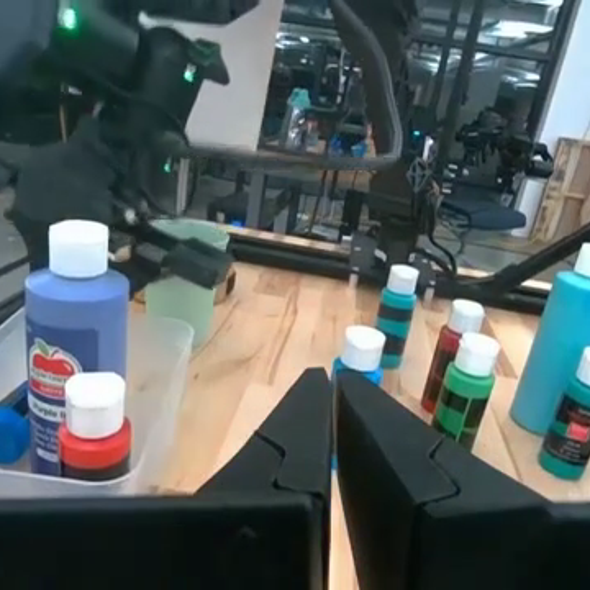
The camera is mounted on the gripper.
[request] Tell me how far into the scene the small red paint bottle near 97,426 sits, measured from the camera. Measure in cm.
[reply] Depth: 24.4 centimeters.
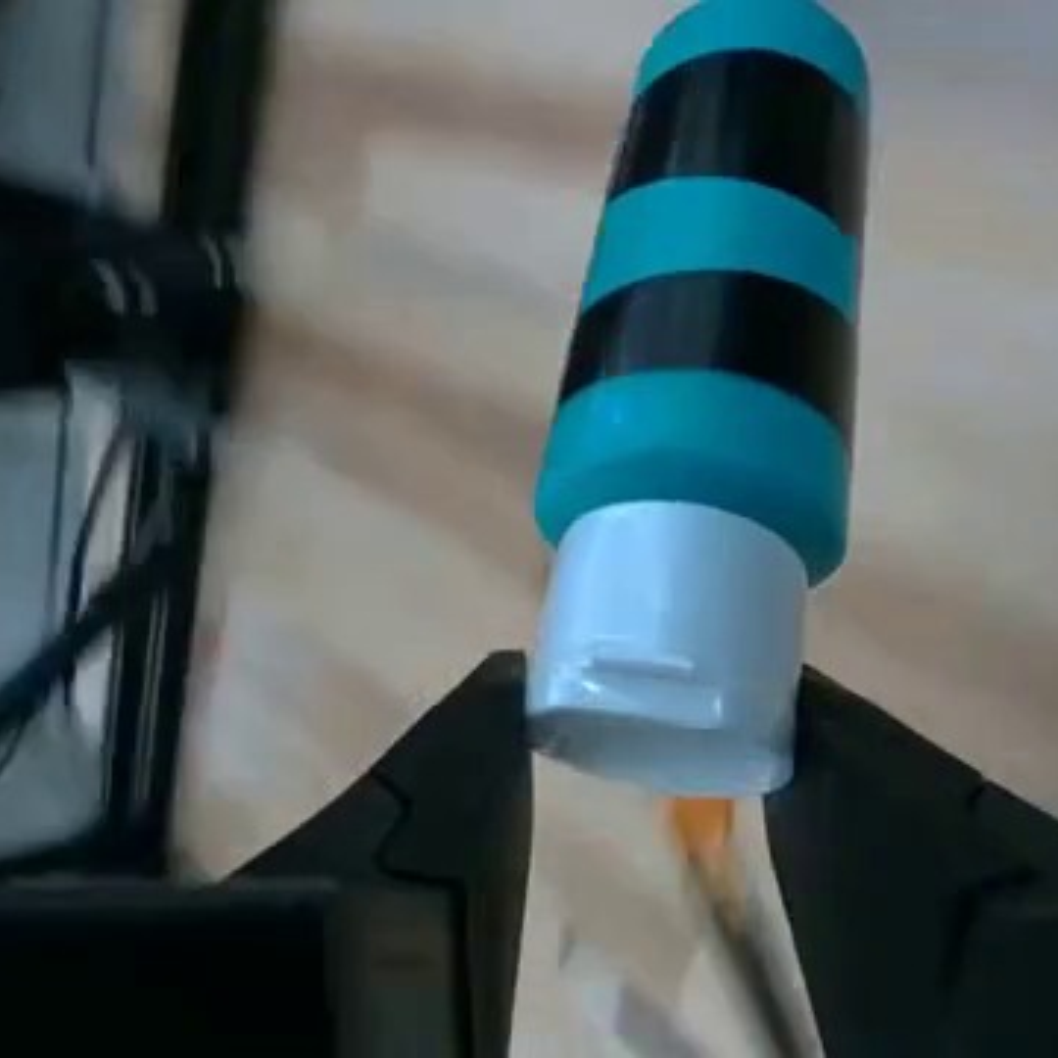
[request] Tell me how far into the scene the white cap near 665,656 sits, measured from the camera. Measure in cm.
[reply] Depth: 8.4 centimeters.
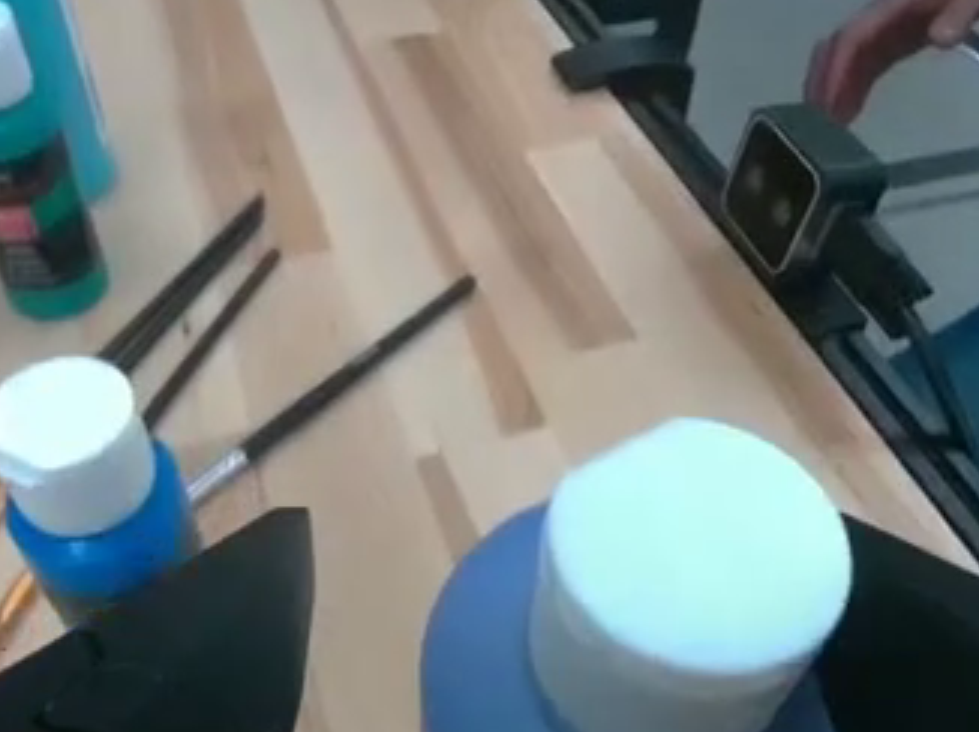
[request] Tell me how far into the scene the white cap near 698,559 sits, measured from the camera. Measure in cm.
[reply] Depth: 9.4 centimeters.
